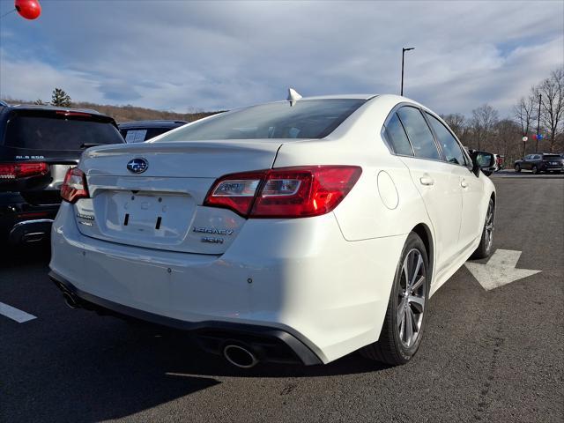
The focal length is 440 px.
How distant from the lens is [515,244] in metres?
5.70

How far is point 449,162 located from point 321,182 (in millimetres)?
2004

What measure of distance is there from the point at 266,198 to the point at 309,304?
1.52 ft

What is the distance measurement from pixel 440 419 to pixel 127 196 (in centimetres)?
181

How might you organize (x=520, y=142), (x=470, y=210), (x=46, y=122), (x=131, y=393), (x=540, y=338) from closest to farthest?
1. (x=131, y=393)
2. (x=540, y=338)
3. (x=470, y=210)
4. (x=46, y=122)
5. (x=520, y=142)

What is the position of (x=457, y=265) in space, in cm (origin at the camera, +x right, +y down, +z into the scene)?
(143, 44, 355)

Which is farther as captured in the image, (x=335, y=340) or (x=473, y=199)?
(x=473, y=199)

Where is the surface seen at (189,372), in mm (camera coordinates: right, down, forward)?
(-516, 893, 2432)

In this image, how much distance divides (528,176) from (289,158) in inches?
1210

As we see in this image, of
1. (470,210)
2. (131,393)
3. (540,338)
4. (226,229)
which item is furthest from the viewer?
(470,210)

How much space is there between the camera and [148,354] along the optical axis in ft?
8.70

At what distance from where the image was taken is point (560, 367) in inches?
95.7

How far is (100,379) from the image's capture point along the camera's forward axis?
237cm

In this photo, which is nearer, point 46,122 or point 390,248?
point 390,248

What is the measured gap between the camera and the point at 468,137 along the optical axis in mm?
60656

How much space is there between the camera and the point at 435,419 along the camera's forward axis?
1988mm

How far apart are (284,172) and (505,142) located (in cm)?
7064

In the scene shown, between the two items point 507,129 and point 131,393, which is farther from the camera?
point 507,129

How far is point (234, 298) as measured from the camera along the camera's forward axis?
5.84ft

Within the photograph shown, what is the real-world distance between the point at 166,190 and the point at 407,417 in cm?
151

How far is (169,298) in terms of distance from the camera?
1.91m

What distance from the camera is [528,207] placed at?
32.3 ft

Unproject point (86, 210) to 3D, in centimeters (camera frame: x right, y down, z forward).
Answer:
(-105, -1, 236)
